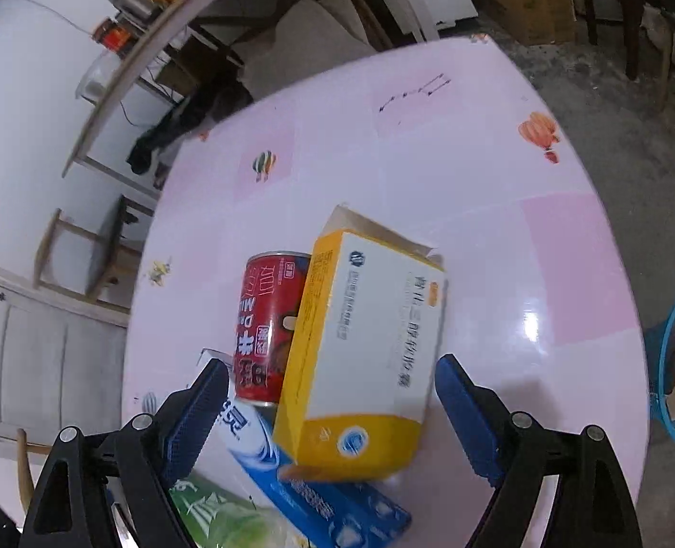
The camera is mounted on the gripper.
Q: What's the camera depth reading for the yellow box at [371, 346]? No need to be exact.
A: 13 cm.
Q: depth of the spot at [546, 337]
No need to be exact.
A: 14 cm.
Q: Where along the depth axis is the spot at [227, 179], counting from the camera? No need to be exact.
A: 37 cm.
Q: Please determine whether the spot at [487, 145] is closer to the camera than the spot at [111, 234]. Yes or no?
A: Yes.
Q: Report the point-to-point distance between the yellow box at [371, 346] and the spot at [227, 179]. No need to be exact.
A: 33 cm.
